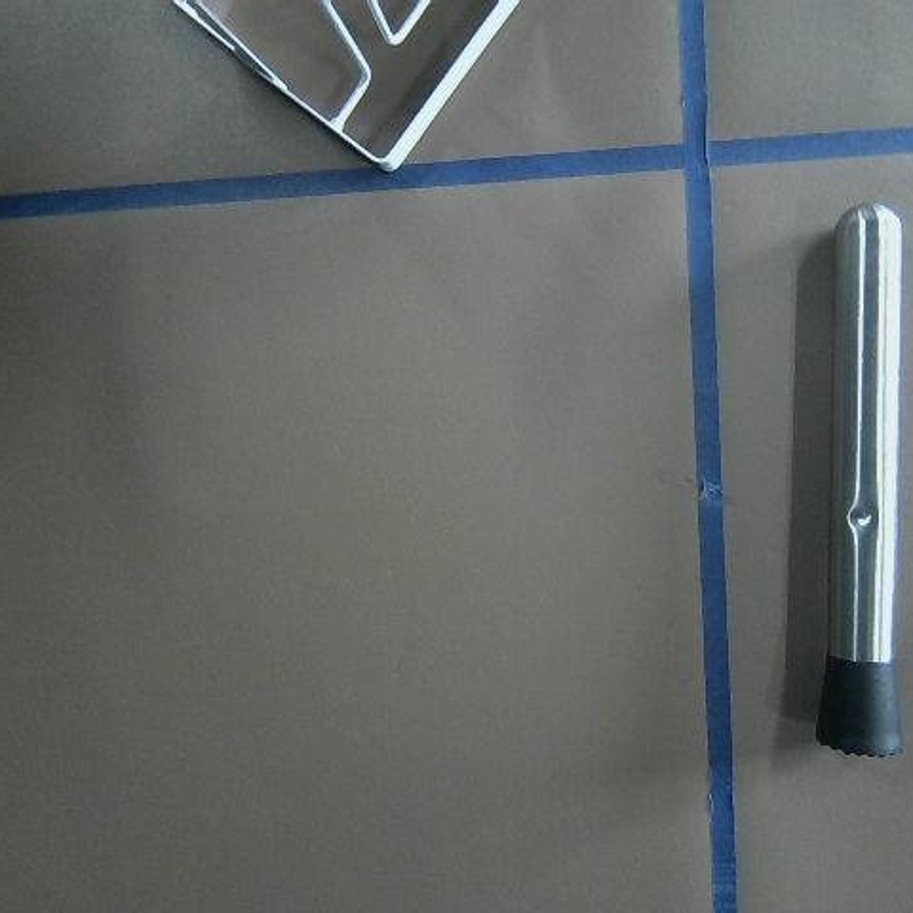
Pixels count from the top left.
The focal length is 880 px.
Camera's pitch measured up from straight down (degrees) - 9°
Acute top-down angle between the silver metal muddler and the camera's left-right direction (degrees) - 89°
